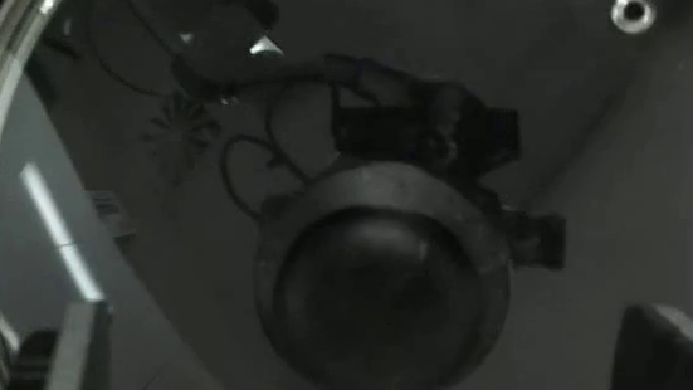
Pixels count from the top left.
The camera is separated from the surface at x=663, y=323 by 0.159m.
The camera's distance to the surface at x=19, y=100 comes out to 0.254m.
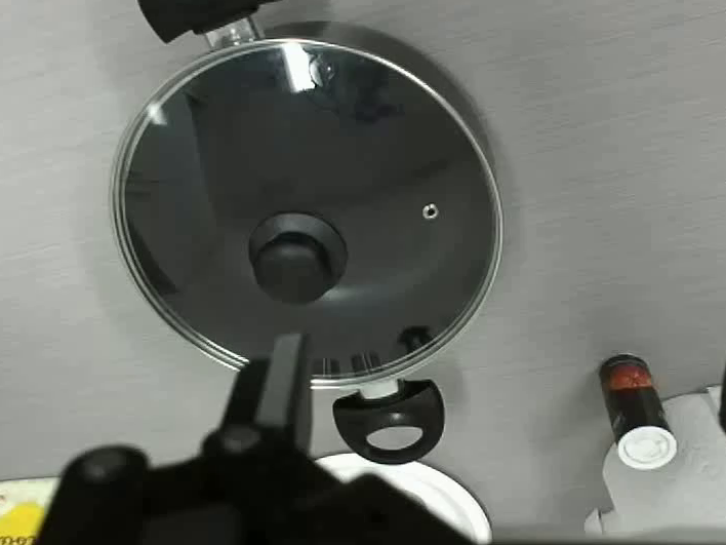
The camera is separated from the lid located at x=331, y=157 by 0.450m.
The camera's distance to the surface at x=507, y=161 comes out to 0.552m.
